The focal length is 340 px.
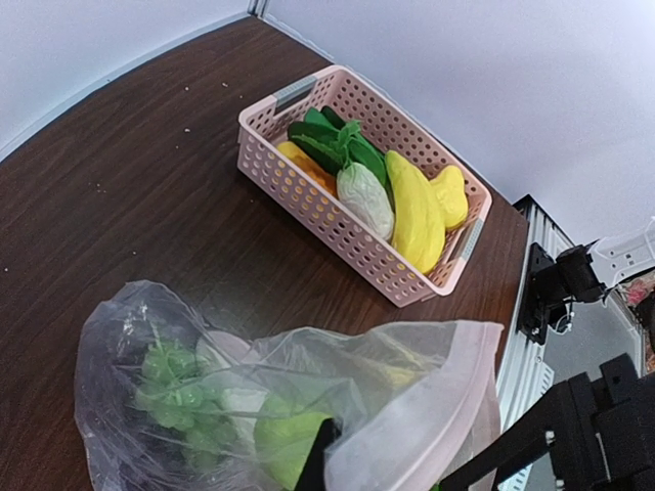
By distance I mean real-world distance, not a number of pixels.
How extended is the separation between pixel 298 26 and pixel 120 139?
451mm

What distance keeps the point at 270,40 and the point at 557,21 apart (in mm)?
503

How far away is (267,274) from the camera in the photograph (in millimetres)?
366

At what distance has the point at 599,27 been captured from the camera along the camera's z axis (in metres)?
0.353

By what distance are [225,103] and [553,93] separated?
1.789 feet

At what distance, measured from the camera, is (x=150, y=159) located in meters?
0.364

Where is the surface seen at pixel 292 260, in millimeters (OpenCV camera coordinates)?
(-49, 5, 385)

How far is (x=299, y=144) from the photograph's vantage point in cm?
38.8

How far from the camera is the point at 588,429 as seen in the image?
3.84 inches

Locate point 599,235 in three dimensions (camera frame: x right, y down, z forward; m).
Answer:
(0.591, -0.045, 0.619)

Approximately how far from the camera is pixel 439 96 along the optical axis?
0.593 meters

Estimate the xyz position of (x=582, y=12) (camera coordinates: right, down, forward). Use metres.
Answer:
(0.390, -0.384, 0.353)

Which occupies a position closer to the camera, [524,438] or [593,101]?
[524,438]

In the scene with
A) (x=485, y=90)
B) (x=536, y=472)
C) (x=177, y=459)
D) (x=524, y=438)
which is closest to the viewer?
(x=524, y=438)

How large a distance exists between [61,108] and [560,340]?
0.876 m

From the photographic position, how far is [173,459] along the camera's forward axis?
0.747 ft

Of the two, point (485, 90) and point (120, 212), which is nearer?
point (120, 212)

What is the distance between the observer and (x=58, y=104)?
0.341 m

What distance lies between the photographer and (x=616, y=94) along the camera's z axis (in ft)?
1.353

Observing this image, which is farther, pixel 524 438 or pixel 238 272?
pixel 238 272

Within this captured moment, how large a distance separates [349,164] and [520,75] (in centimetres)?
39.8

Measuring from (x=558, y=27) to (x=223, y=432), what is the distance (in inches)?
27.33

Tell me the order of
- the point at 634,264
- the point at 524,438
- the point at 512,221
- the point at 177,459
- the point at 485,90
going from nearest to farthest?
the point at 524,438 < the point at 177,459 < the point at 634,264 < the point at 485,90 < the point at 512,221
